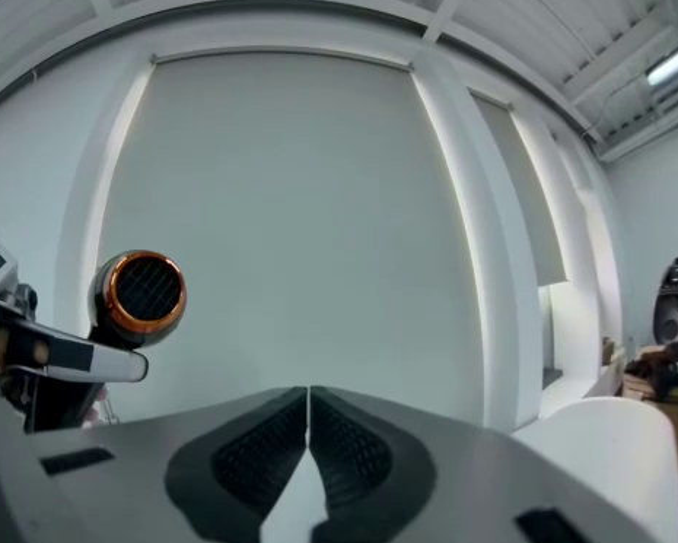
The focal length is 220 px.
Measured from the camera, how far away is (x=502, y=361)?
2.590 feet

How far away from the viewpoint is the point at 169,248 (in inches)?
22.18

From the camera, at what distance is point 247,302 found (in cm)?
61.5

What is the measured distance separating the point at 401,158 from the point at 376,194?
25.1 cm

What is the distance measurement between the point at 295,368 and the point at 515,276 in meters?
0.884

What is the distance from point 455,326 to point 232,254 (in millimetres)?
871

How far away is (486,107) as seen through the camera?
48.73 inches

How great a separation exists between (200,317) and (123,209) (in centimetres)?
47.6

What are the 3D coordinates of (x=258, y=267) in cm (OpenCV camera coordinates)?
(-24.5, -1.1, 64.3)

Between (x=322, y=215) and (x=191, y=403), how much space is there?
73.8 cm

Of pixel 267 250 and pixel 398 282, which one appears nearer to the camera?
pixel 267 250

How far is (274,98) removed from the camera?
763 mm

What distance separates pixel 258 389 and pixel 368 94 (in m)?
1.333

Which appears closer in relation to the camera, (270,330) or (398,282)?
(270,330)

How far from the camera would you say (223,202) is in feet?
2.094

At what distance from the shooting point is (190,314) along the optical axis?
556 mm

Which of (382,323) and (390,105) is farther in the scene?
(390,105)

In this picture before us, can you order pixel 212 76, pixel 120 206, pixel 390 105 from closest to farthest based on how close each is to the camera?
pixel 120 206
pixel 212 76
pixel 390 105

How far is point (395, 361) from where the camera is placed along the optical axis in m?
0.735

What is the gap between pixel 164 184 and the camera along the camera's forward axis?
581 mm

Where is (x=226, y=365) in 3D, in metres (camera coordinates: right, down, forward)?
(-0.326, 0.281, 0.566)

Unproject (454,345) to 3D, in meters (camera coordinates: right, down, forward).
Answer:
(0.467, 0.292, 0.825)

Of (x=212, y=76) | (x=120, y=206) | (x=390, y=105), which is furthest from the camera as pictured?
(x=390, y=105)
